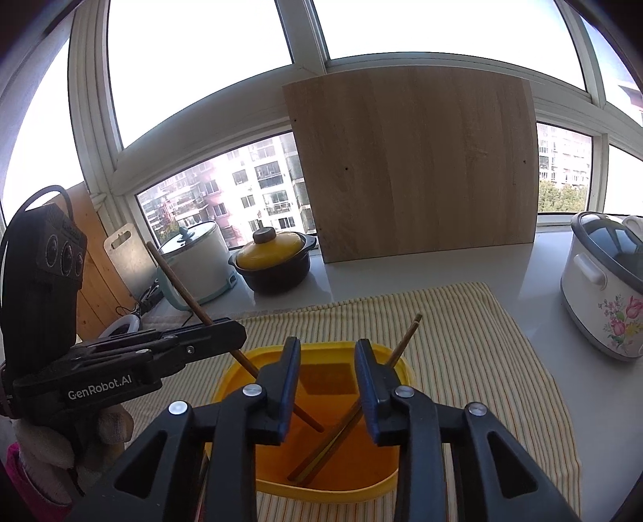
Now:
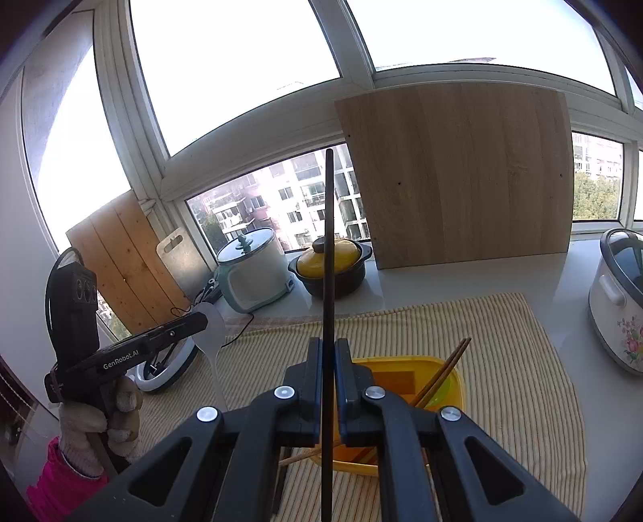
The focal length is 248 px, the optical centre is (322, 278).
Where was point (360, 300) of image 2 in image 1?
[305, 295]
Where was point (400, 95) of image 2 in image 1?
[350, 78]
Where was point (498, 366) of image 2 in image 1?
[462, 361]
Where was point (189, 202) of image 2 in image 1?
[139, 196]
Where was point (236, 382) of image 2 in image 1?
[170, 383]
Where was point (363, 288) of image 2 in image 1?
[308, 283]
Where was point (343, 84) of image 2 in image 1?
[293, 70]
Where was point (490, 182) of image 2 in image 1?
[446, 166]
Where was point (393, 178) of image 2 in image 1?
[340, 163]
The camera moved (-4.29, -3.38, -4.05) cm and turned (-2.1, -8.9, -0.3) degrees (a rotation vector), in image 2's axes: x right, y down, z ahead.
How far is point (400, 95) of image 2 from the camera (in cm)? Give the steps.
Match in image 1: (350, 78)
Lens distortion: too large to triangulate
Depth ≈ 36.5 cm
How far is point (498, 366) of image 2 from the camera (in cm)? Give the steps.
Match in image 1: (462, 361)
Lens distortion: too large to triangulate
Depth ≈ 29.0 cm
